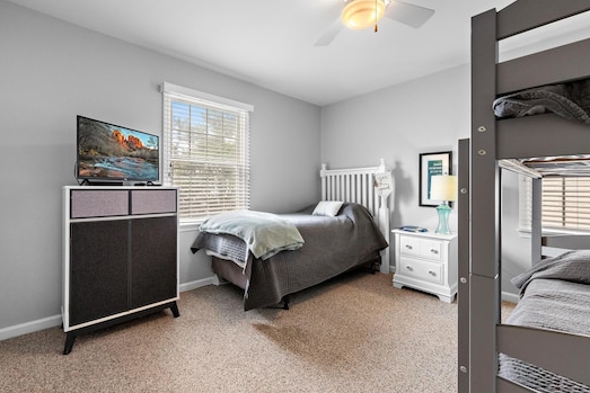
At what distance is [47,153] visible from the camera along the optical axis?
6.67ft

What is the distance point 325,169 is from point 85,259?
10.8 ft

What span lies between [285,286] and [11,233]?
2135 mm

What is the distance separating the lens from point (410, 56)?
9.56ft

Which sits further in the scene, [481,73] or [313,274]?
[313,274]

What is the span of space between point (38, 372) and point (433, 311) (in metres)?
2.96

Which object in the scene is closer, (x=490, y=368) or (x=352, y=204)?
(x=490, y=368)

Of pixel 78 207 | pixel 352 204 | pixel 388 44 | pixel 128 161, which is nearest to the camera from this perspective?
pixel 78 207

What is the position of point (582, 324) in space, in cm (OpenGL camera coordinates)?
(107, -48, -114)

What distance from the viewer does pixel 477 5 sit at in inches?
82.6

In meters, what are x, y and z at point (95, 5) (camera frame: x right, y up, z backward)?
(-1.51, 1.44, -1.94)

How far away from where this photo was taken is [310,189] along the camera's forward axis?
436cm

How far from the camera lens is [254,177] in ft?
11.7

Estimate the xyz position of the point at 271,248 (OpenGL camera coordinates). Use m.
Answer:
(-0.20, -0.42, -2.27)

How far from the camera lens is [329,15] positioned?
85.0 inches

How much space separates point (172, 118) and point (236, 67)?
93 centimetres

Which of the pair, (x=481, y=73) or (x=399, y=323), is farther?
(x=399, y=323)

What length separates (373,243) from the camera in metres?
3.47

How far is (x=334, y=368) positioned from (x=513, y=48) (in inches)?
128

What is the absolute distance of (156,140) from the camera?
2.37m

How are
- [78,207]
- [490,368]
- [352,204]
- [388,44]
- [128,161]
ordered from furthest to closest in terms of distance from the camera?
[352,204], [388,44], [128,161], [78,207], [490,368]

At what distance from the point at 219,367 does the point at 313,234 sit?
1399 millimetres

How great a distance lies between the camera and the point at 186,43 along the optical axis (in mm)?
2510
